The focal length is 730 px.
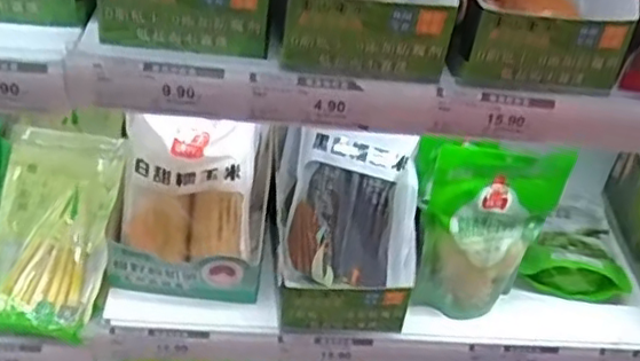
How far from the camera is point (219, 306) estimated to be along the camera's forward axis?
30.84 inches

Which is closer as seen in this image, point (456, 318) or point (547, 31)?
point (547, 31)

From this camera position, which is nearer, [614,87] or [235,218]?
[614,87]

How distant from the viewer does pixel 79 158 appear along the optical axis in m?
0.825

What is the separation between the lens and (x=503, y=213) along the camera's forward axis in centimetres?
76.7

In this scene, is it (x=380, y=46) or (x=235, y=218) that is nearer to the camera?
(x=380, y=46)

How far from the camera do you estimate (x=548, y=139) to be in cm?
63.4

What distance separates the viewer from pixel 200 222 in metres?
0.742

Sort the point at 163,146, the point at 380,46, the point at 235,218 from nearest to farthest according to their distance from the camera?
the point at 380,46 → the point at 163,146 → the point at 235,218

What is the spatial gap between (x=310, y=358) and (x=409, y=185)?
0.695ft

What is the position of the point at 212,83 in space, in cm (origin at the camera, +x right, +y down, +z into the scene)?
(-8.4, -7.6, 56.7)

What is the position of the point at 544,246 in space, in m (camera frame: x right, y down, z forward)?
(0.265, 0.078, 0.867)

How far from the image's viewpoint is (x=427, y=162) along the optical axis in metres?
0.778

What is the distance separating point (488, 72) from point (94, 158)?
0.461 meters

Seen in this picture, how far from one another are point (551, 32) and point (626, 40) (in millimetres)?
62

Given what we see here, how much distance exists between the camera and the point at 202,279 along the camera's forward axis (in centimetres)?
75.7

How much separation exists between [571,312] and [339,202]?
0.977 feet

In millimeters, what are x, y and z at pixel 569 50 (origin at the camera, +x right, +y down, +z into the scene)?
(199, -103, 582)

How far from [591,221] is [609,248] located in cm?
10.0

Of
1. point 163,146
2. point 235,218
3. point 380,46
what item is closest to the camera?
point 380,46

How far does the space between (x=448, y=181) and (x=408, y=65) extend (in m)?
0.196

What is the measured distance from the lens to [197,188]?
703 mm

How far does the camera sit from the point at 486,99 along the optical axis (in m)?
0.599
